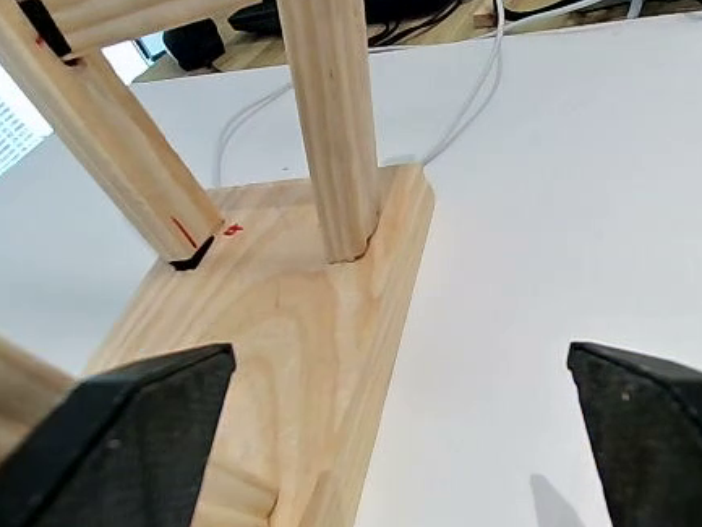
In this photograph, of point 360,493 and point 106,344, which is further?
point 106,344

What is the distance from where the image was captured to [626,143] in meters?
0.240

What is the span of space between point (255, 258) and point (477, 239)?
111mm

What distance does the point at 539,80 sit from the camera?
0.307 m

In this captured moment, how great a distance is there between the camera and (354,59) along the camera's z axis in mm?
185

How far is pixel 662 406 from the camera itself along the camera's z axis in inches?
2.47

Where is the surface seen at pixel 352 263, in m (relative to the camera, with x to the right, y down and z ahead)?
(0.001, 0.000, 0.223)

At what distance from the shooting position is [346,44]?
0.590 ft

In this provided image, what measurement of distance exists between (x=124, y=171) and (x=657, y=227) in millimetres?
237

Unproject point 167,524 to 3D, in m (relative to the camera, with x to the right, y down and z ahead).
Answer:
(-0.029, 0.041, 0.076)

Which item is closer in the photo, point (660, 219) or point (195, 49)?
point (660, 219)

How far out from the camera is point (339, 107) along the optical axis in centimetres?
18.9

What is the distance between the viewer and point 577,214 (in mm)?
221

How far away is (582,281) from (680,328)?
0.041 m

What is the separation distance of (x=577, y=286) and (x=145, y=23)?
0.636 ft

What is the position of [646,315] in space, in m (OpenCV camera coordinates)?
(0.110, 0.019, 0.174)

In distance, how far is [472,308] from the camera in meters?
0.208

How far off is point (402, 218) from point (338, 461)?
0.116m

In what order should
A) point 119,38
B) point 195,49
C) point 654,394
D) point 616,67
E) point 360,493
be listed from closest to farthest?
1. point 654,394
2. point 360,493
3. point 119,38
4. point 616,67
5. point 195,49

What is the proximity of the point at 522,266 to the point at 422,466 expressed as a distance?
98 mm

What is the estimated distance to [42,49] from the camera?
0.216 meters

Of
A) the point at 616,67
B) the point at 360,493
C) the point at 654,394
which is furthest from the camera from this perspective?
the point at 616,67

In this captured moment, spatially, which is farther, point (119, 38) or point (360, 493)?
point (119, 38)
